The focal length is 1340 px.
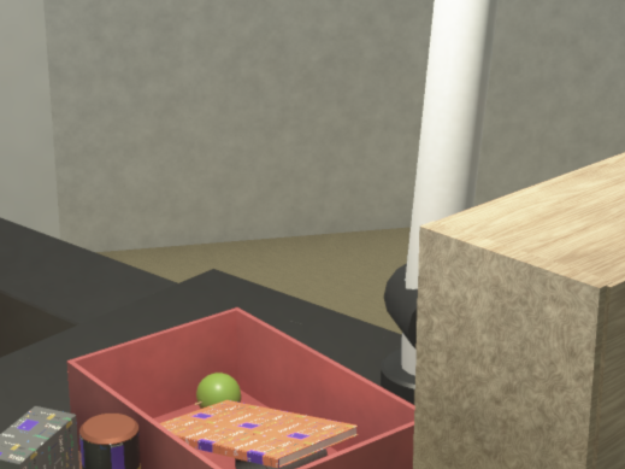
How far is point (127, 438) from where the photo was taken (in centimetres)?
147.9

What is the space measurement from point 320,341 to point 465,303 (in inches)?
38.58

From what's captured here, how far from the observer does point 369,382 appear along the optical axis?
63.17 inches

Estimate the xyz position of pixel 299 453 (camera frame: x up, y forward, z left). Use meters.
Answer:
(-0.243, 1.498, 0.015)

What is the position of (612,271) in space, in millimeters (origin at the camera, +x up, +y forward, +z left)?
(-26, 947, -208)

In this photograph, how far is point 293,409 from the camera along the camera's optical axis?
1.743m

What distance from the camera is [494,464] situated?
3.400 ft

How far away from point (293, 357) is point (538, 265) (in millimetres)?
793

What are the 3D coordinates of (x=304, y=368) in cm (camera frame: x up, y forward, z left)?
(-16.9, 170.2, 1.1)

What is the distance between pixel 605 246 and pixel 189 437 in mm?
705

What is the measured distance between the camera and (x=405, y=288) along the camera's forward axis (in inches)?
70.39

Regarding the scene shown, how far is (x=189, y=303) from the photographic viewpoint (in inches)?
83.17

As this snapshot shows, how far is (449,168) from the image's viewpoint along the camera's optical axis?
170.0 centimetres

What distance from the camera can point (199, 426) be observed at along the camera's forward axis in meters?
1.599

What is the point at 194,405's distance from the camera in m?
1.793
